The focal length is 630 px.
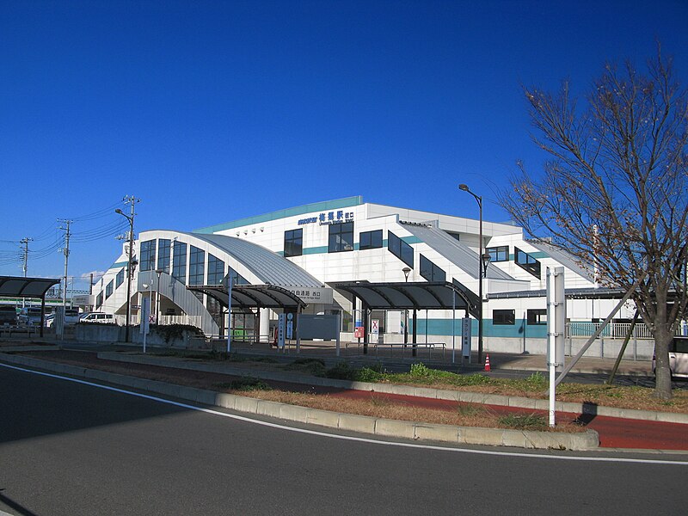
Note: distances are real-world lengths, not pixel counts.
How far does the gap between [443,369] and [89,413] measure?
16141 millimetres

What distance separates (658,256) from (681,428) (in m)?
4.50

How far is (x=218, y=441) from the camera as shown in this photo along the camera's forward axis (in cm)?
934

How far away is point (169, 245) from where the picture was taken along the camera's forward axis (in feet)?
216

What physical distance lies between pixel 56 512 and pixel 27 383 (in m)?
12.1

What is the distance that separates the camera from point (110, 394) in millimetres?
14656

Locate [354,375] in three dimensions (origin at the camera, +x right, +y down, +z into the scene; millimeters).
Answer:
(293, 3196, 17156)

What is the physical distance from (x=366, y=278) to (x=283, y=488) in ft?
153

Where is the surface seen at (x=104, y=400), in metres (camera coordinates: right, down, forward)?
(-5.17, 3.07, 13.59)

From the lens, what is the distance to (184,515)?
19.1 feet

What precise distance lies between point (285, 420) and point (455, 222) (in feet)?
164

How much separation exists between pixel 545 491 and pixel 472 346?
111ft

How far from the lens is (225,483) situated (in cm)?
695

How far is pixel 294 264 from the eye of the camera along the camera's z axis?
194 feet

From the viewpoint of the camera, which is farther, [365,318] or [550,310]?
[365,318]

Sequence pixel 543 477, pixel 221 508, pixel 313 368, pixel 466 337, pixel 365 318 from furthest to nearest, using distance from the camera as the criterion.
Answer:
1. pixel 365 318
2. pixel 466 337
3. pixel 313 368
4. pixel 543 477
5. pixel 221 508

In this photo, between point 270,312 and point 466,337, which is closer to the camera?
point 466,337

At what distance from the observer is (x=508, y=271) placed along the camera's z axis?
171 feet

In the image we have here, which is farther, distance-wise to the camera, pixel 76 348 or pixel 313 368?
pixel 76 348

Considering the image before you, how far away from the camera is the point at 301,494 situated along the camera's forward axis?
21.6ft

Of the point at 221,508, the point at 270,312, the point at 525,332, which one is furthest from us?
the point at 270,312

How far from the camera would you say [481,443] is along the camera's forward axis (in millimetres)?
9578

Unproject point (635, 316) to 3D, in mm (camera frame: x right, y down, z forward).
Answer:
(7753, 1541, 16734)
